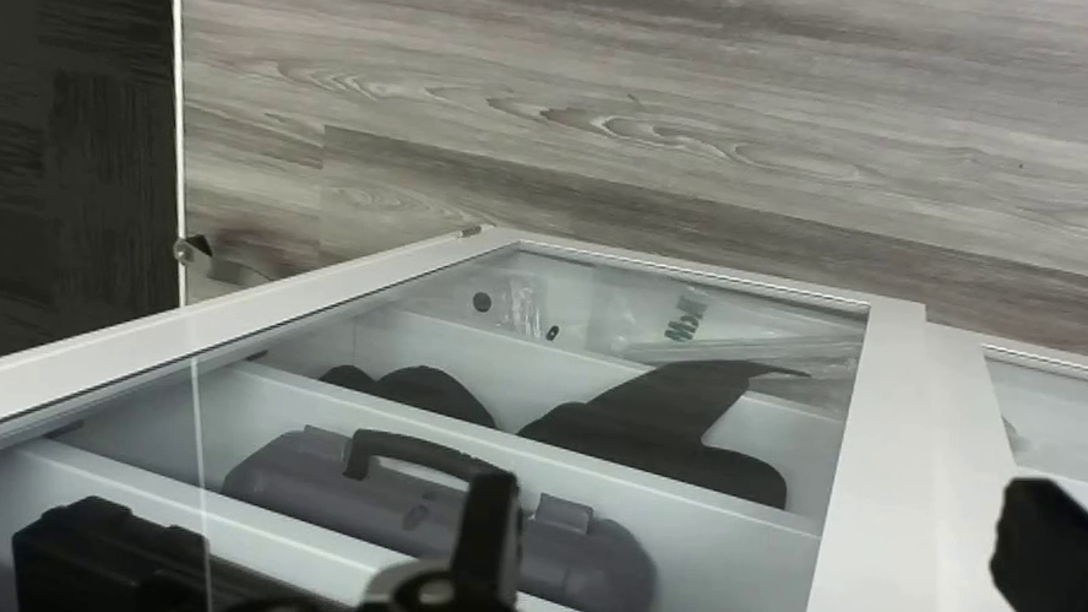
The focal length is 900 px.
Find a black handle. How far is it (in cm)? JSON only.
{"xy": [387, 445], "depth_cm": 70.0}
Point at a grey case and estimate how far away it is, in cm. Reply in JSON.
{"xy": [317, 476], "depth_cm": 69.8}
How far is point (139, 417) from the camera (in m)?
0.668
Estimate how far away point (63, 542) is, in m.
0.527
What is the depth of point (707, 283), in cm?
123.9
